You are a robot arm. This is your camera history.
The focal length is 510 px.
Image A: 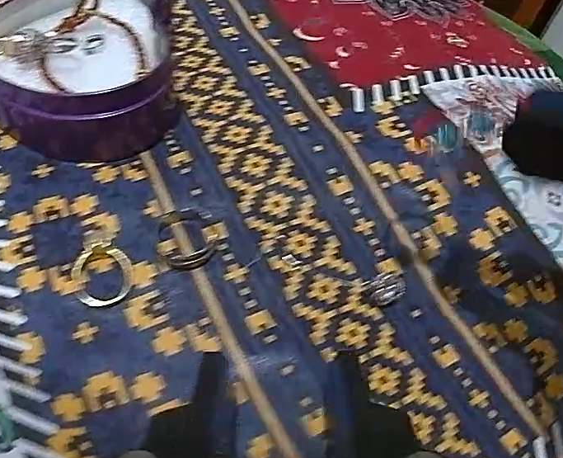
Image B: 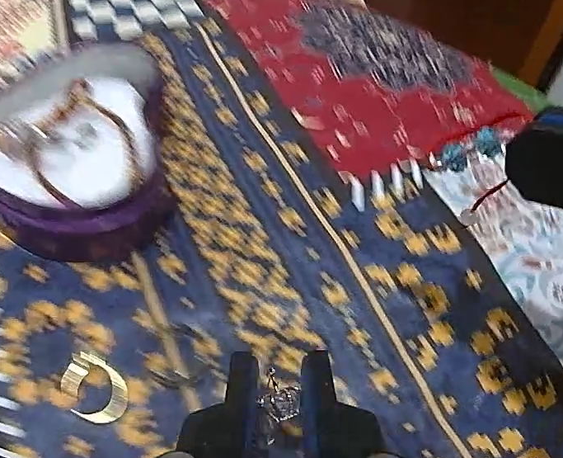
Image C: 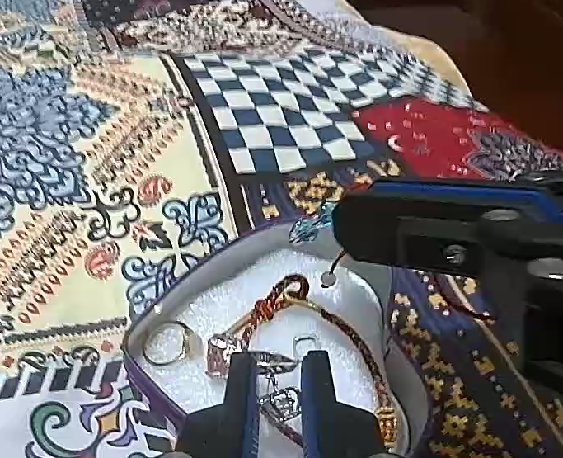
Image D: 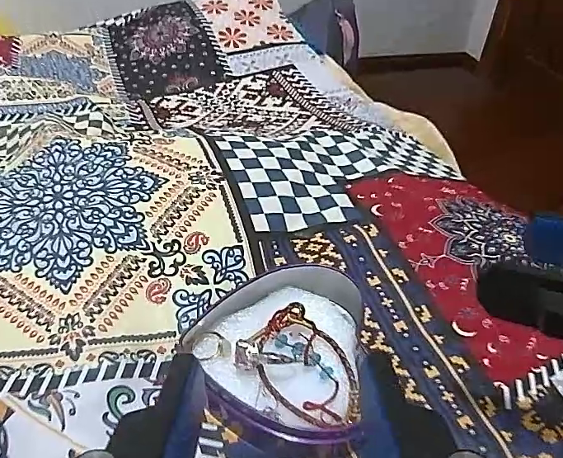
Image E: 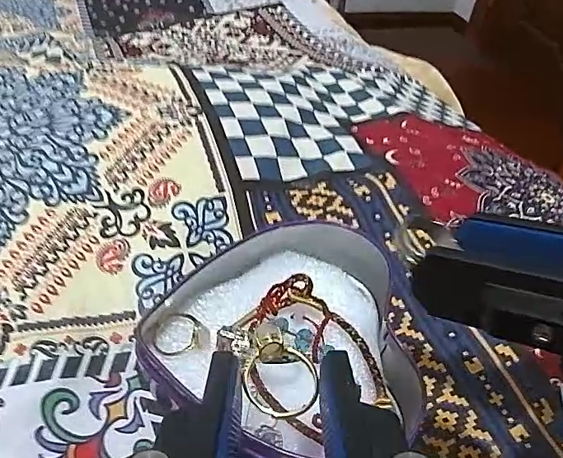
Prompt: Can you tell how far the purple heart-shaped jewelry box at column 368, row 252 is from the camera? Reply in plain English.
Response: The purple heart-shaped jewelry box at column 368, row 252 is at a depth of 19.7 centimeters.

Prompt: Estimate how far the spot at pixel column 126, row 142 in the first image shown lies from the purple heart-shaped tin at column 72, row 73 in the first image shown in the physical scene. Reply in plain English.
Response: The segment joining the purple heart-shaped tin at column 72, row 73 in the first image shown and the spot at pixel column 126, row 142 in the first image shown has a length of 4.1 centimeters.

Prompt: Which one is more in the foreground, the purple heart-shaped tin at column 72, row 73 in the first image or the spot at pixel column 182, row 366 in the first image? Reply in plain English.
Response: Looking at the purple heart-shaped tin at column 72, row 73 in the first image and the spot at pixel column 182, row 366 in the first image, the camera sits closer to the spot at pixel column 182, row 366 in the first image.

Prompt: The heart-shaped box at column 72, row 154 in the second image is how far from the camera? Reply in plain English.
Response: Looking through the camera, the heart-shaped box at column 72, row 154 in the second image is about 19.2 centimeters away.

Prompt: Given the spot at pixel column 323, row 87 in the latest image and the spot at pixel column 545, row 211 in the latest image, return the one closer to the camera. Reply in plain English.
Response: Between the spot at pixel column 323, row 87 in the latest image and the spot at pixel column 545, row 211 in the latest image, the one more in the foreground is the spot at pixel column 545, row 211 in the latest image.

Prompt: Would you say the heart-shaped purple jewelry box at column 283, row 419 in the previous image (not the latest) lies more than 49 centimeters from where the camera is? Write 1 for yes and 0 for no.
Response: 0

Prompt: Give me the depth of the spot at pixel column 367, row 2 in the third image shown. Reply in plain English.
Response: The spot at pixel column 367, row 2 in the third image shown lies at roughly 174.9 centimeters from the camera.

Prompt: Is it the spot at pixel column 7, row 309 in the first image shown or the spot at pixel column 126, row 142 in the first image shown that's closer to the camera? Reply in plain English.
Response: Depth-wise, of the spot at pixel column 7, row 309 in the first image shown and the spot at pixel column 126, row 142 in the first image shown, the nearer is the spot at pixel column 7, row 309 in the first image shown.

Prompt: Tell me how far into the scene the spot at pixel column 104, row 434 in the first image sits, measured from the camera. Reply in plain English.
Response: The camera sees the spot at pixel column 104, row 434 in the first image at a depth of 12.4 centimeters.

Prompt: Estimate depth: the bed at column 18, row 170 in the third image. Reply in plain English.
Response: From where the picture was taken, the bed at column 18, row 170 in the third image is about 20.9 centimeters away.

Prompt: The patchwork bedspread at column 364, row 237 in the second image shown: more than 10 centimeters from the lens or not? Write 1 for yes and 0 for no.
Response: 1

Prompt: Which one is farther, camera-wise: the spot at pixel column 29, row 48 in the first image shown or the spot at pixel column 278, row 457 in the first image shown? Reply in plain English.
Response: Ranking the spot at pixel column 29, row 48 in the first image shown and the spot at pixel column 278, row 457 in the first image shown by depth, the farther comes out as the spot at pixel column 29, row 48 in the first image shown.

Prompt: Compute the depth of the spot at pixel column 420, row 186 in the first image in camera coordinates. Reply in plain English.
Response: The spot at pixel column 420, row 186 in the first image appears at a camera distance of 18.6 centimeters.

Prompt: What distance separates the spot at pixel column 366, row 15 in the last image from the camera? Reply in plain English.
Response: From where the picture was taken, the spot at pixel column 366, row 15 in the last image is about 177.3 centimeters away.

